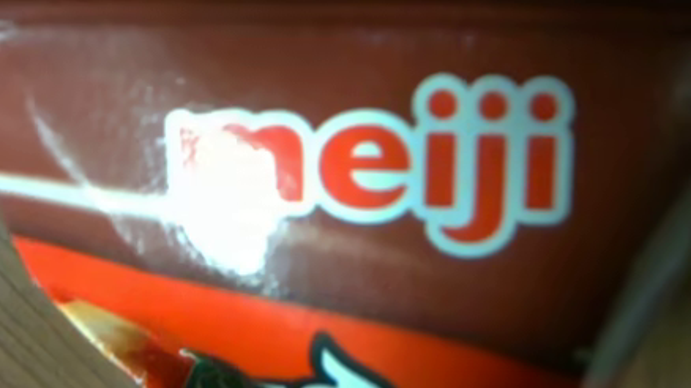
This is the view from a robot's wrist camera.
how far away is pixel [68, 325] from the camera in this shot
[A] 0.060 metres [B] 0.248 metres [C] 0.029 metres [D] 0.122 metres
D
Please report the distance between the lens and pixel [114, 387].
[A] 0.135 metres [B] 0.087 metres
A
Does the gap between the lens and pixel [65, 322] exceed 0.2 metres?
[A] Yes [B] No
B
